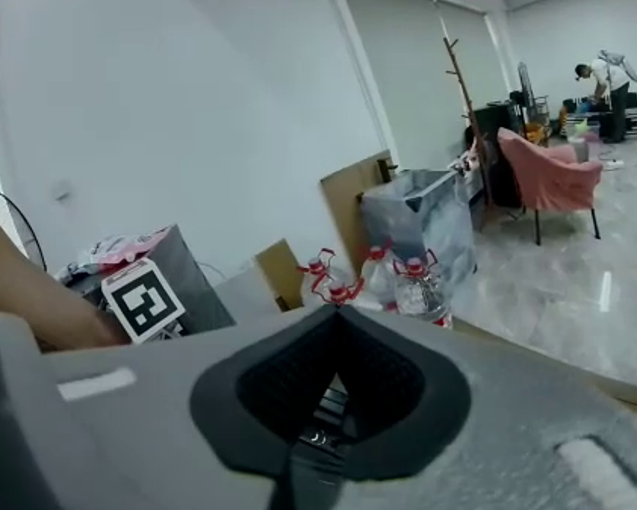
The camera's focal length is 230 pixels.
point (383, 168) range from camera ... 1411 millimeters
point (212, 232) camera range ... 1153 millimeters
point (481, 162) camera distance ... 1510 millimeters
